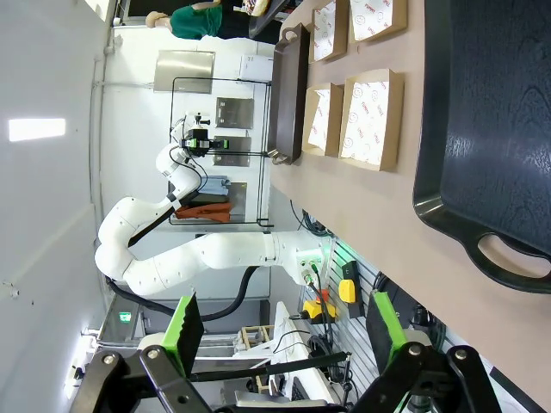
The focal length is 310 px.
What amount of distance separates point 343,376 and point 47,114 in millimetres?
3112

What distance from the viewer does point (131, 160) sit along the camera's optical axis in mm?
3899

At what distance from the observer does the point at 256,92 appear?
4092 mm

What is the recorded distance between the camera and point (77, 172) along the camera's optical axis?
3.111 m

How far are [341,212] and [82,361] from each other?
3467 millimetres

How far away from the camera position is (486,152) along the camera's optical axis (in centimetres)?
25.4

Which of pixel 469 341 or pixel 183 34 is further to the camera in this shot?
pixel 183 34

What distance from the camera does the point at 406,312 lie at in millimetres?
571

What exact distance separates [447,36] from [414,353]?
1.131 feet

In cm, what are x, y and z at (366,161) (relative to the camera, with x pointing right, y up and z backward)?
(13.0, 7.9, -45.4)

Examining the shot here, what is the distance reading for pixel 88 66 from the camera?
304.1 centimetres

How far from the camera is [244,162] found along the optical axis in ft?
13.934

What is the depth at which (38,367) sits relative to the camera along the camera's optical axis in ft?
6.132

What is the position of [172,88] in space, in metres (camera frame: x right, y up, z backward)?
(-1.447, 1.700, -3.834)

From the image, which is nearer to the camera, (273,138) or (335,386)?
(335,386)

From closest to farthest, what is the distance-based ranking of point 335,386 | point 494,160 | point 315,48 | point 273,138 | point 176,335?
point 176,335 < point 494,160 < point 315,48 < point 335,386 < point 273,138

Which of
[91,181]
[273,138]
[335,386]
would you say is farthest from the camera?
[91,181]

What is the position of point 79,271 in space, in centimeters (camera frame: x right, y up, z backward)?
(-234.8, -67.8, -311.3)

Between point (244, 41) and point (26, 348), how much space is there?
14.378 ft

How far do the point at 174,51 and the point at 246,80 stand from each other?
111.0 cm

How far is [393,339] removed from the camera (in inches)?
3.93

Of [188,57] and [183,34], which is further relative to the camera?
[188,57]

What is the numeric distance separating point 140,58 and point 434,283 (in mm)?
4521
